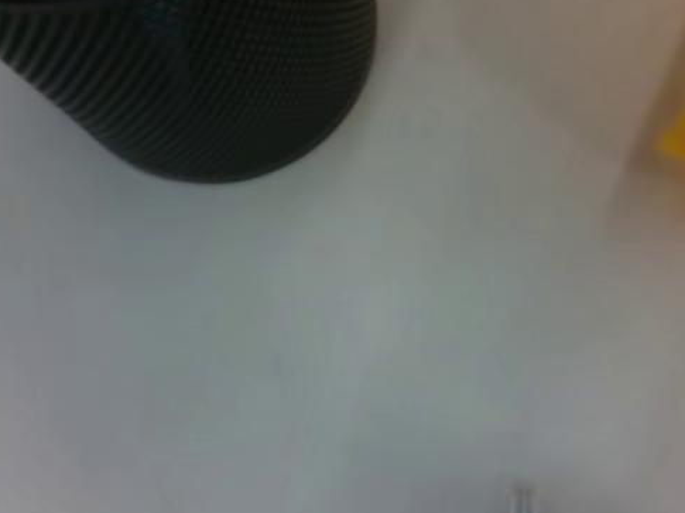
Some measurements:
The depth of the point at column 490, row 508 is 0.189 m.
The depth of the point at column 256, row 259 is 0.201 m.
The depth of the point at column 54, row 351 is 0.201 m.
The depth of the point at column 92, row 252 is 0.204 m.
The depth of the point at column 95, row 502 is 0.195 m.
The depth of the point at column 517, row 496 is 0.189 m.
